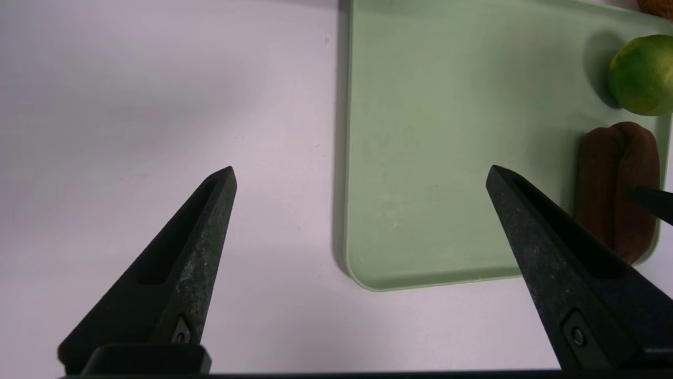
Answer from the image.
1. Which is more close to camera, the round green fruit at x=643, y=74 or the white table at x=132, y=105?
white table
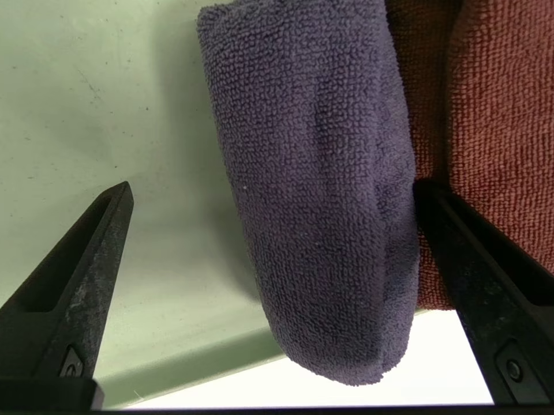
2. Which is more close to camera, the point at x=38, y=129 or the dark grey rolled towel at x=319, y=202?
dark grey rolled towel at x=319, y=202
